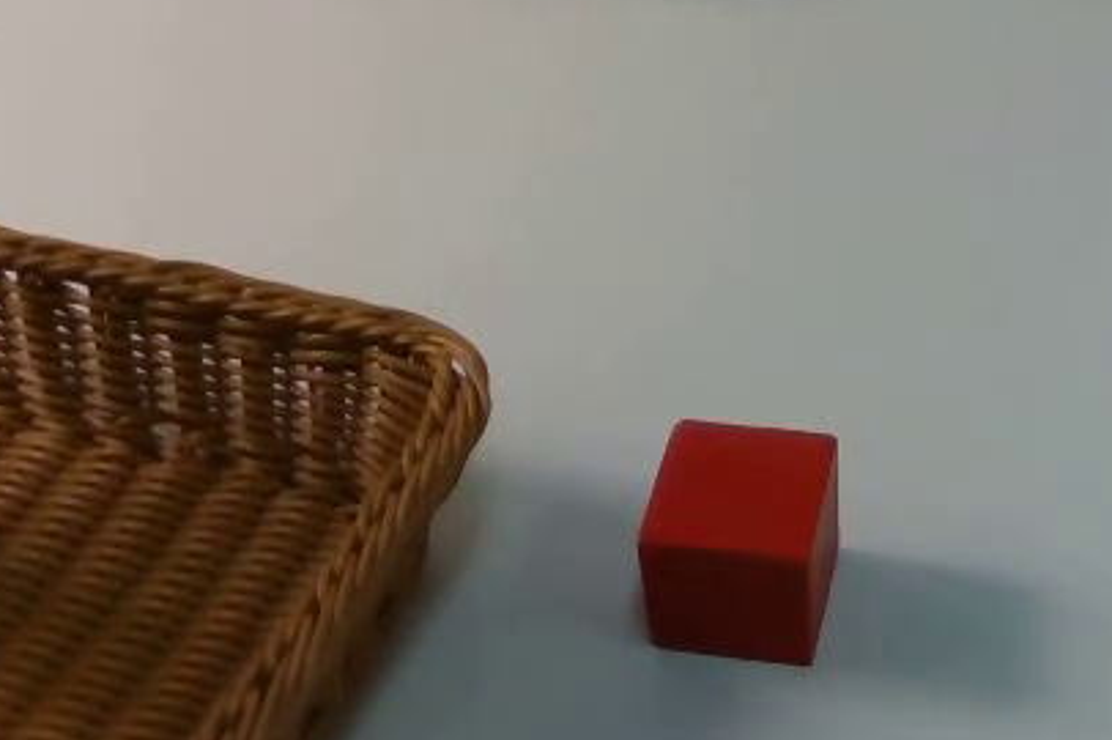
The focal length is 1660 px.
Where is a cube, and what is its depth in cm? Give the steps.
Pixel: (743, 541)
Edge pixels: (726, 655), (751, 426)
Size in pixels = sqrt((751 - 726)**2 + (655 - 426)**2) = 230 px
Real size ~ 6.8 cm
Depth = focal length * real size / size in pixels = 1660 * 6.8 / 230 = 49.1 cm
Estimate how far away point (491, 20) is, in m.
0.73
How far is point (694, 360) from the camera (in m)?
0.58
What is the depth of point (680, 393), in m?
0.57
